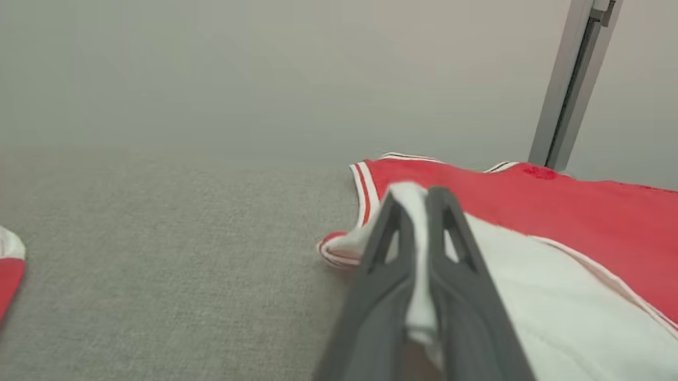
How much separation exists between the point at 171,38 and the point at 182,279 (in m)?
0.48

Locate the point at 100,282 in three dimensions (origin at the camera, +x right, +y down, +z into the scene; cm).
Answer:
(-12.5, 4.9, 28.0)

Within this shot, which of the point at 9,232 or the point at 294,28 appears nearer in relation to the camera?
the point at 9,232

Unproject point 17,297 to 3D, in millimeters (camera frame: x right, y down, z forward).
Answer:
(-160, 54, 271)

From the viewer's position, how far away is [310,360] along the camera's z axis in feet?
0.75

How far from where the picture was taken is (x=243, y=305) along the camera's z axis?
0.26 metres

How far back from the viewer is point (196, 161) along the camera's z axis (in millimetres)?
423

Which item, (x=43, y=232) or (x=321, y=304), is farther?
(x=43, y=232)

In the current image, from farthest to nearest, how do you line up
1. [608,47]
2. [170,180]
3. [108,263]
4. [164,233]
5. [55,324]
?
[608,47]
[170,180]
[164,233]
[108,263]
[55,324]

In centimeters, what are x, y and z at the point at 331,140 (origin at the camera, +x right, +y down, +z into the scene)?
(-0.8, -7.4, 70.8)

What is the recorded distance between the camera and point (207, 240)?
0.31m

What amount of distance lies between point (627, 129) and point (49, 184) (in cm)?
68.6

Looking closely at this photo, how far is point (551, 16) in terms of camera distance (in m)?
0.57

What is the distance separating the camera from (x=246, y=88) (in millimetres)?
686

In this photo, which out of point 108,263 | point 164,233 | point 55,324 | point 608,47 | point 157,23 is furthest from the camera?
point 157,23

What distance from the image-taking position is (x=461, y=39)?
1.984 feet

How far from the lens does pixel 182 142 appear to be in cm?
73.8

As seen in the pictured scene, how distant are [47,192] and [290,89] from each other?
0.37 m

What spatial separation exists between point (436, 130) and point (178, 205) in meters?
0.42

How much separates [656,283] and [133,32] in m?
0.67

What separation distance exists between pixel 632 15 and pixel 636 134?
180mm

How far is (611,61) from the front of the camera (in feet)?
1.92
